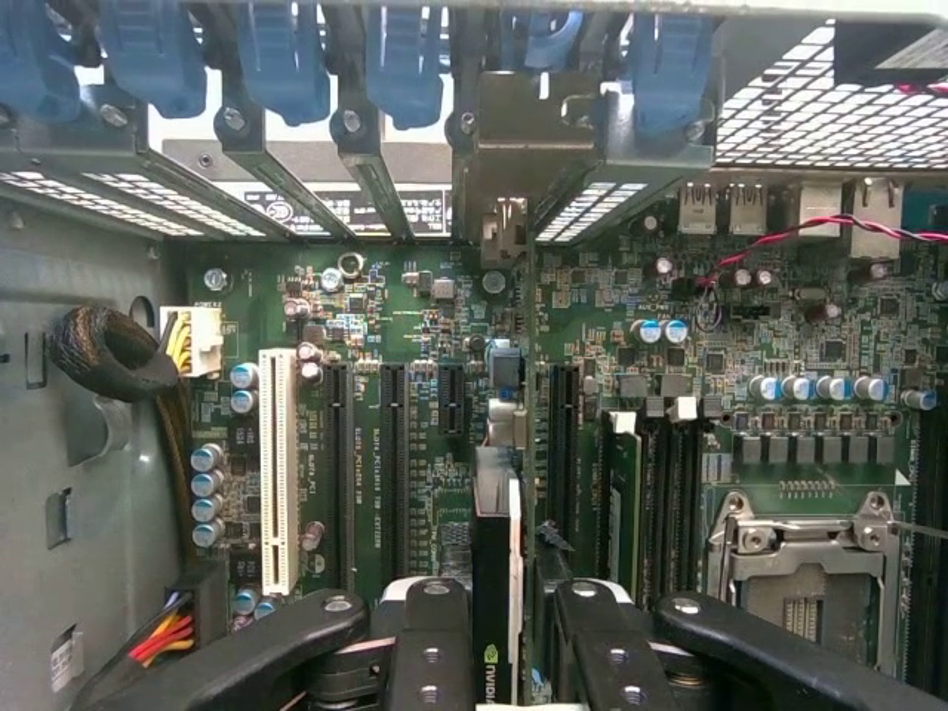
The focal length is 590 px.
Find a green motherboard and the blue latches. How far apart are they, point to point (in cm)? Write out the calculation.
Green motherboard: at (711, 372), depth ≈ 21.7 cm
Blue latches: at (402, 61), depth ≈ 8.9 cm
Offset in the image plane ≈ 11.2 cm
Depth offset = 21.7 - 8.9 = 12.8 cm
Straight-line distance = √(offset in the image plane² + depth offset²) = √(11.2² + 12.8²) = 17.0 cm
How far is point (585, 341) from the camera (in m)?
0.215
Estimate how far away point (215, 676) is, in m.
0.079
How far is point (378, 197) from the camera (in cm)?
14.0
